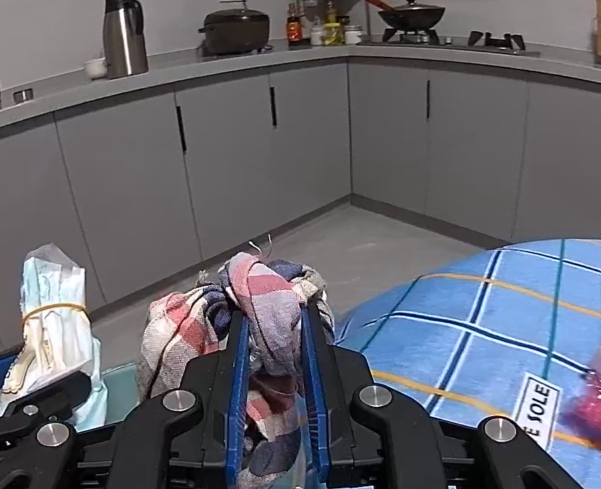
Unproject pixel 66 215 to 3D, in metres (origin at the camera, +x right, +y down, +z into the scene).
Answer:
(-0.686, -0.078, 1.075)

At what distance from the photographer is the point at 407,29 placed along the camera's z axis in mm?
1611

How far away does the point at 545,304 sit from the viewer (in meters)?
0.354

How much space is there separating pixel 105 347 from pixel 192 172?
656mm

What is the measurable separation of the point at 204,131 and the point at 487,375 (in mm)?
1231

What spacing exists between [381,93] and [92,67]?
115.9 cm

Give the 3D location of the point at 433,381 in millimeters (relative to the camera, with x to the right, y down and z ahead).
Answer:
(102, 105, 291)

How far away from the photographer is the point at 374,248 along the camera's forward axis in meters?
1.685

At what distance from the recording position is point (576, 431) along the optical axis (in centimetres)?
23.2

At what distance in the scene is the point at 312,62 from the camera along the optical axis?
1.559 meters

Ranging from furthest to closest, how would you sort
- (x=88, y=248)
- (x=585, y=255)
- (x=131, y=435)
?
(x=88, y=248), (x=585, y=255), (x=131, y=435)

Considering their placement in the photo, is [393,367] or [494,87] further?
[494,87]

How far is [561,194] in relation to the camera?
1240 millimetres

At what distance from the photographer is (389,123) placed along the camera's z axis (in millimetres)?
1668

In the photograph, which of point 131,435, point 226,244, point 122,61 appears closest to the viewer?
point 131,435

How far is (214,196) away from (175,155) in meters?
0.228

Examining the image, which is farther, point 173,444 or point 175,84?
point 175,84

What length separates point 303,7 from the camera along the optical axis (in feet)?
6.651

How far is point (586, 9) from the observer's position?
125.5 centimetres

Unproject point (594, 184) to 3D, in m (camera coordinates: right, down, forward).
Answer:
(1.004, -0.181, 1.130)

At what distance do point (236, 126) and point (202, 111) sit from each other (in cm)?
15.6

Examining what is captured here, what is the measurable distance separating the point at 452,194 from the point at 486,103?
40.6 cm

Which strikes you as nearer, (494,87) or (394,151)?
(494,87)
